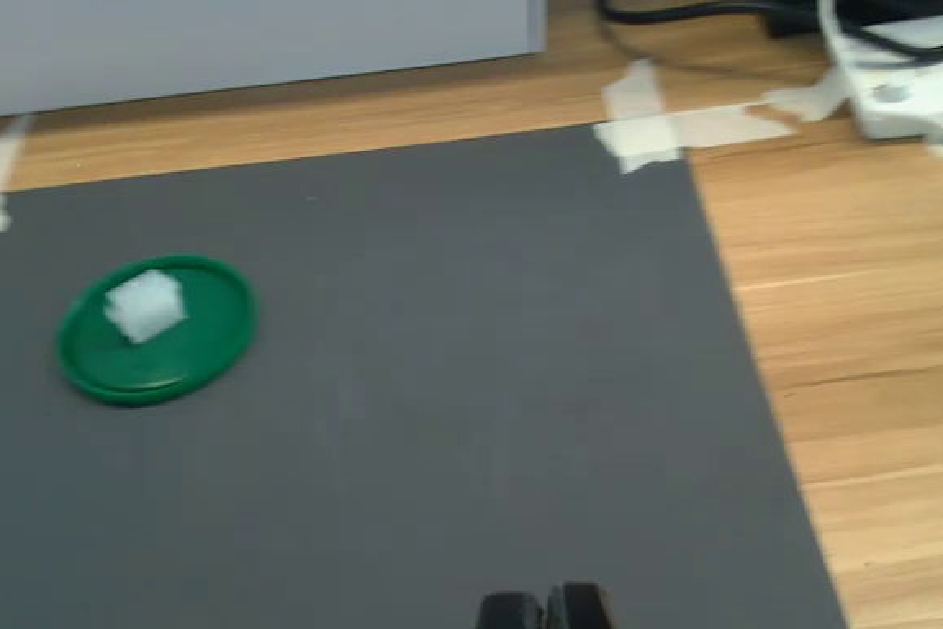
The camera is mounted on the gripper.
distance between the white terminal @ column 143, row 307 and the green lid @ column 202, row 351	32 millimetres.
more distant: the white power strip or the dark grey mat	The white power strip.
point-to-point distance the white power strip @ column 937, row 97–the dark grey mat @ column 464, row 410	298 millimetres.
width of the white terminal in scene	35 millimetres.
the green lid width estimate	89 millimetres.
